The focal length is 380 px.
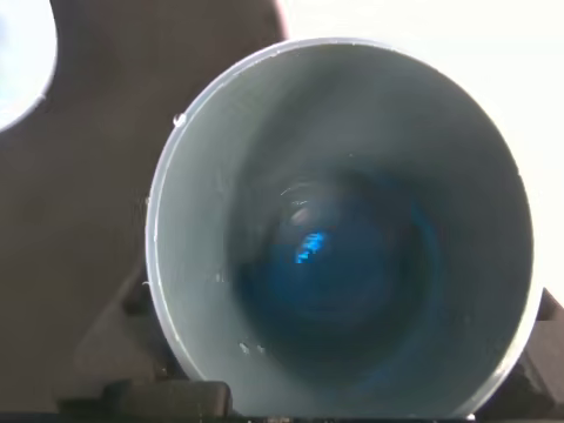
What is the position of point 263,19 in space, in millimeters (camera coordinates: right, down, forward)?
(-15, -168, 334)

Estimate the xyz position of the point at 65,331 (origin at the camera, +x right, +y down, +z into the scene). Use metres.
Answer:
(-0.149, 0.083, 0.265)

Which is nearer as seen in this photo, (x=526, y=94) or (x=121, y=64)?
(x=121, y=64)

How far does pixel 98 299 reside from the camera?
278 millimetres

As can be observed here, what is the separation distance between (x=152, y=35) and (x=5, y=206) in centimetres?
14.3

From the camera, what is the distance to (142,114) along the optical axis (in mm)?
272

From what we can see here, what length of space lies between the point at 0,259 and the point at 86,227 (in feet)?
0.16

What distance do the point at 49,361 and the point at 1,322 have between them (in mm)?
45

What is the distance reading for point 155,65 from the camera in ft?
0.89

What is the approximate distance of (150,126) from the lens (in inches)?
10.98

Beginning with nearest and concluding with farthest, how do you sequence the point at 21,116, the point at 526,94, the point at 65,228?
the point at 21,116 < the point at 65,228 < the point at 526,94

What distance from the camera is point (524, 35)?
396mm

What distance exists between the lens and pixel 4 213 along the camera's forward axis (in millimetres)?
223

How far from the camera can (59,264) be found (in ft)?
0.83

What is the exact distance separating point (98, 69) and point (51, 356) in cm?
19.2

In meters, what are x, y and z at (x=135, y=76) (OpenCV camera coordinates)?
(-0.099, -0.091, 0.263)

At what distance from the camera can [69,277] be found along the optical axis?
260mm

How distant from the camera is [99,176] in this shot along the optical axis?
25.9cm

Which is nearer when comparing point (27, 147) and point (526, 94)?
point (27, 147)

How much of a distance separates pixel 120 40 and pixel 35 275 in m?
0.16

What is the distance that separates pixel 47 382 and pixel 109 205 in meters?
0.13

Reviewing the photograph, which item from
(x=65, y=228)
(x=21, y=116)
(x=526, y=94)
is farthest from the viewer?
(x=526, y=94)

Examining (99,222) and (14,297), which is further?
(99,222)
